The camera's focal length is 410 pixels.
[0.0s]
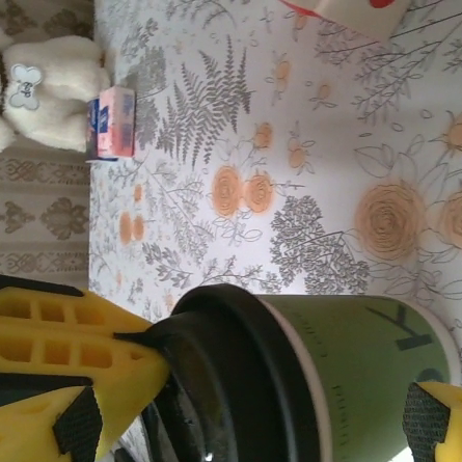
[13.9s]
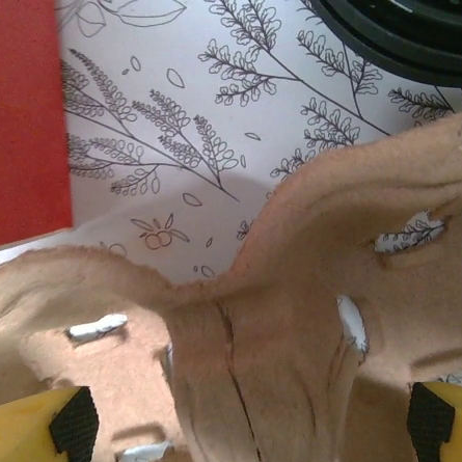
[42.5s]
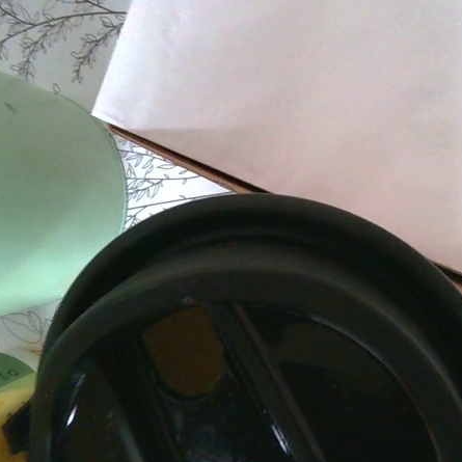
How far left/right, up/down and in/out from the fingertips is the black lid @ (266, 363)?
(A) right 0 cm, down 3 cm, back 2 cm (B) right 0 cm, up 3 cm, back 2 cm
(B)
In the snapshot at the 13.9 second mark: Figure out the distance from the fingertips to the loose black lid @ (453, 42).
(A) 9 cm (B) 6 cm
(A)
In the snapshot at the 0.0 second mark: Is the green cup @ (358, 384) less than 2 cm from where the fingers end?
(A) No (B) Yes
(A)
